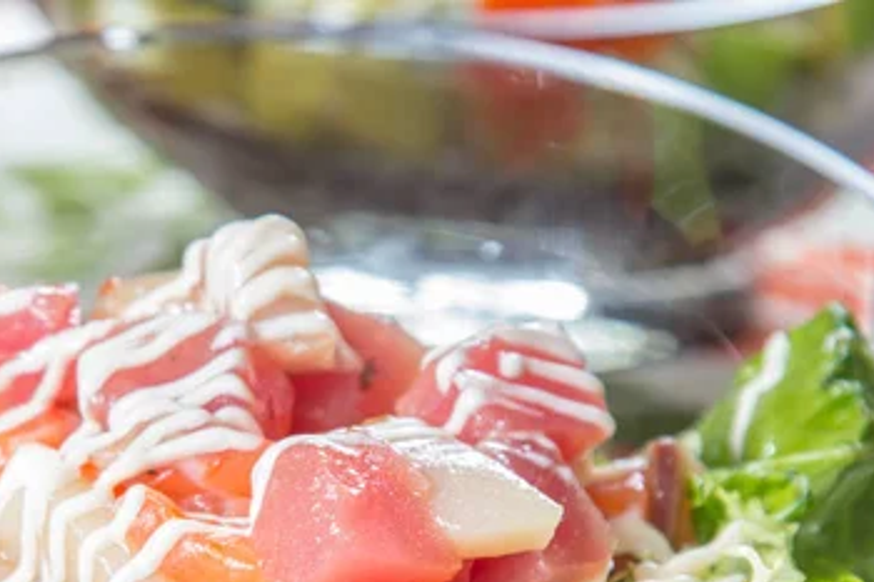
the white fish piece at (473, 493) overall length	2.8 centimeters
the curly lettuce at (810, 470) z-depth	44.4 centimeters
